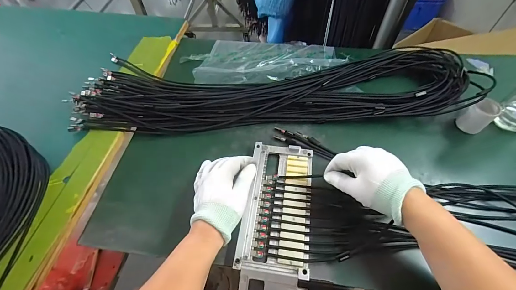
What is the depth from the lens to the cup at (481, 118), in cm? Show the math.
Opposite edges: (461, 130), (495, 101)
Physical span across the view: about 8.0 cm
Span in the image = sqrt((495 - 461)^2 + (130 - 101)^2) = 45 px
Focal length: about 250 px
Depth = focal length * physical span / span in the image = 250 * 8.0 / 45 = 44.4 cm
